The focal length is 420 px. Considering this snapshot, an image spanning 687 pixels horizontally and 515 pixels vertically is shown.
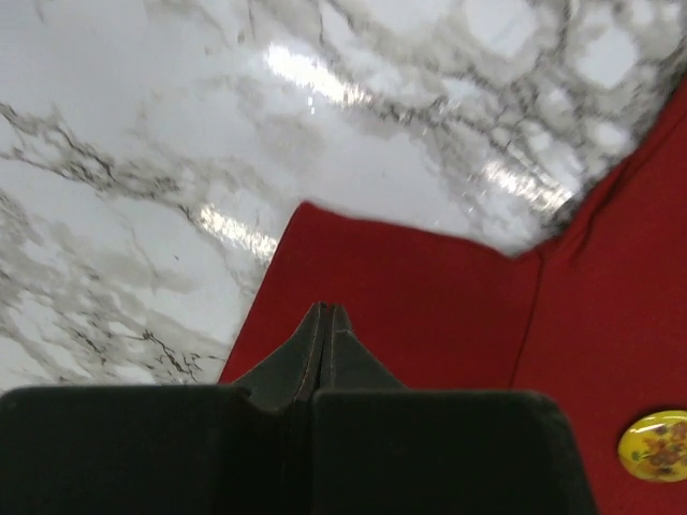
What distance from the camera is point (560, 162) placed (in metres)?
0.171

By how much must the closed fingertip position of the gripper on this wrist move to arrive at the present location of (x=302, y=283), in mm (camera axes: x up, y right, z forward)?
(9, -13, 40)

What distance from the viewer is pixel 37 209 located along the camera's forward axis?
0.185 metres

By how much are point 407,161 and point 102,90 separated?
0.419 ft

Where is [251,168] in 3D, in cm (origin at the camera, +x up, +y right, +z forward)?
(3.9, -4.0, 17.7)

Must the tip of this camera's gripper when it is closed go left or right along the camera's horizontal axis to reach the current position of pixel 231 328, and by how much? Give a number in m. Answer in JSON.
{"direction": "left", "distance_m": 0.048}

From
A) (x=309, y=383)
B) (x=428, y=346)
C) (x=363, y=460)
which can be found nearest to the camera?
(x=363, y=460)

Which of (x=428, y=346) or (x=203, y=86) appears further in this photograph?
(x=428, y=346)

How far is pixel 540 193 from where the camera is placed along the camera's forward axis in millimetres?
175

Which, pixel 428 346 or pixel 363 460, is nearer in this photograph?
pixel 363 460

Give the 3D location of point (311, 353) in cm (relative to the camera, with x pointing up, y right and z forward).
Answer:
(-2.1, -0.8, 9.9)

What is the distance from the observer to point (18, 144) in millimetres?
177

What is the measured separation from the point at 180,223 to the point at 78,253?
5.2 cm

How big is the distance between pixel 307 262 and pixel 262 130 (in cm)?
5.9

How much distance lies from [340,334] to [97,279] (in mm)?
141

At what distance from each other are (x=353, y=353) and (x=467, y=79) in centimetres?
12.2

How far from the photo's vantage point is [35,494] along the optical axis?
0.029 m

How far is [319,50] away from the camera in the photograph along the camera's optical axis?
0.162 metres

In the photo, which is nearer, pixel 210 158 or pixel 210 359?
pixel 210 158

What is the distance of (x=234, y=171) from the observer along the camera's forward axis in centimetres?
17.7

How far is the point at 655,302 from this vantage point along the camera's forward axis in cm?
17.9

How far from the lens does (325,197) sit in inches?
7.05

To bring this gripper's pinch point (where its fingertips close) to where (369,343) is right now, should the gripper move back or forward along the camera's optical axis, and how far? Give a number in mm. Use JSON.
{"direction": "forward", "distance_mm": 44}

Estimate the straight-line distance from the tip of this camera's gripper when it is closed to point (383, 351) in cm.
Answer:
5.4

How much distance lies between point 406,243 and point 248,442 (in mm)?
146

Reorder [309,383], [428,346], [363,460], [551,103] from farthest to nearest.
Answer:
[428,346], [551,103], [309,383], [363,460]

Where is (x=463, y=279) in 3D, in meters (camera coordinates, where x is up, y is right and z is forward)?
(-0.007, 0.051, 0.183)
